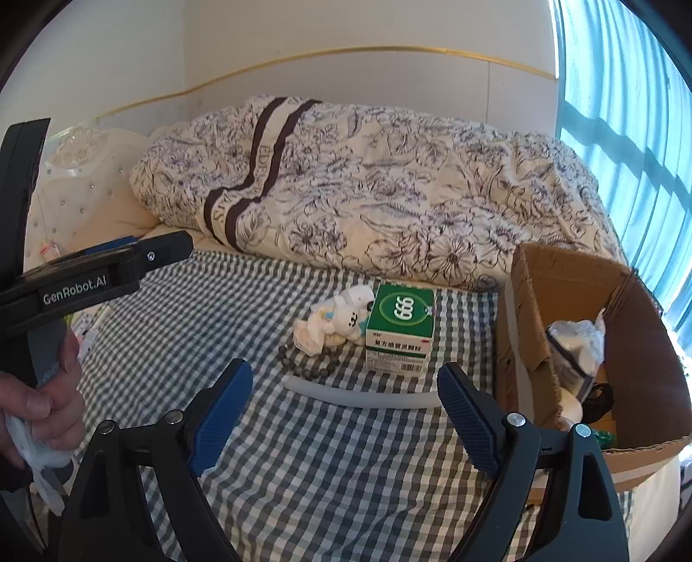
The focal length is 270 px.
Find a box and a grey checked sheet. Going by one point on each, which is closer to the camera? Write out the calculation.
Box: pixel (402, 319), depth: about 30.6 cm
Grey checked sheet: pixel (308, 479), depth: about 22.8 cm
Comparison: 22.8 < 30.6
Closer to the camera: grey checked sheet
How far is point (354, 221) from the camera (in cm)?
49.8
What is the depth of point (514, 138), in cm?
53.8
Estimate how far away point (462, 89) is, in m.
0.798
